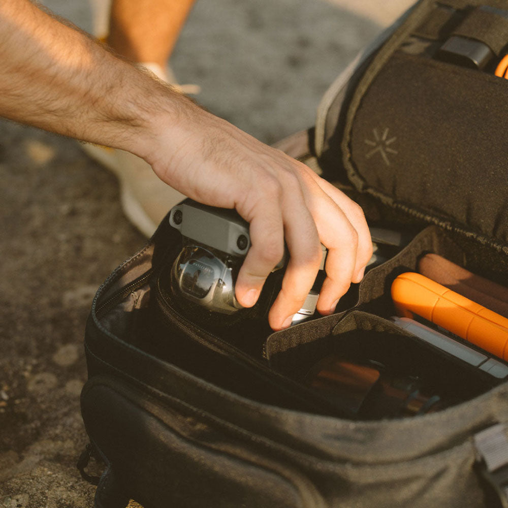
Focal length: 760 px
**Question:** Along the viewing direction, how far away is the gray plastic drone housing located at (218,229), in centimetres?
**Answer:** 55.4 cm.

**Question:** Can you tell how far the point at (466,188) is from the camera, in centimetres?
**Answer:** 61.7 cm.

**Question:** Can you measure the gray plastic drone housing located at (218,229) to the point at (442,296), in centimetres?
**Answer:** 17.9 cm.

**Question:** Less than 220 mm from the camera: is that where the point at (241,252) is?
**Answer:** No.

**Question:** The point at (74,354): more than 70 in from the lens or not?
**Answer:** No.

